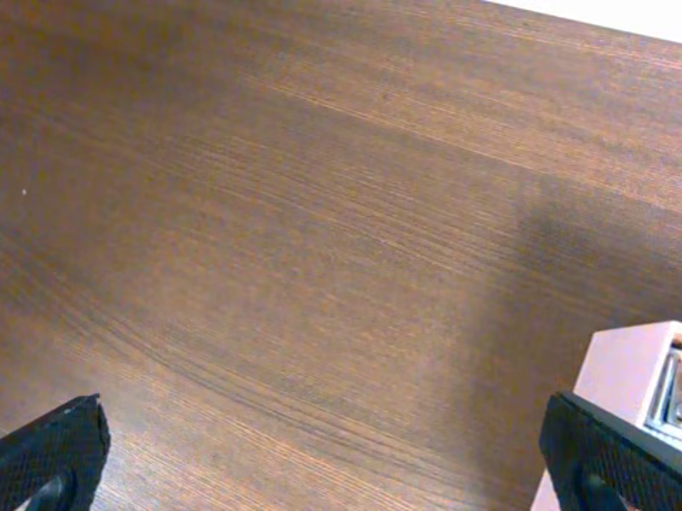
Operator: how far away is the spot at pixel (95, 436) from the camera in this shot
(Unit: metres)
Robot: Around 0.090 m.
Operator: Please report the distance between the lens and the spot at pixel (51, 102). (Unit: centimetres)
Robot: 46.7 cm from the camera.
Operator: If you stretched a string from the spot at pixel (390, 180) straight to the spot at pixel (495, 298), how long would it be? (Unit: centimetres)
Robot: About 13.1 cm apart.
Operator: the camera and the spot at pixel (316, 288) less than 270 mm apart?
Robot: no
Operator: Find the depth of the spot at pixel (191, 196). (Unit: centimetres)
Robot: It's 42.2 cm away.
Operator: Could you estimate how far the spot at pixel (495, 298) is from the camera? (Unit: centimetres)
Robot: The depth is 36.9 cm.
